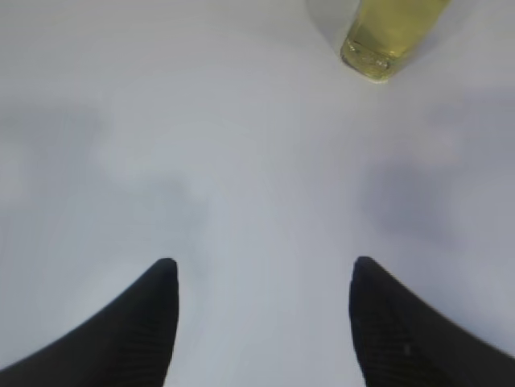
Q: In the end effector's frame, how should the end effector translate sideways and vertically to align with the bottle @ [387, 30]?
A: 0.10 meters right, 0.07 meters up
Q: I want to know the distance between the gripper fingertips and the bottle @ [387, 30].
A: 0.28 meters
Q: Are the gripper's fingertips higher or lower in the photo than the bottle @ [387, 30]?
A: lower
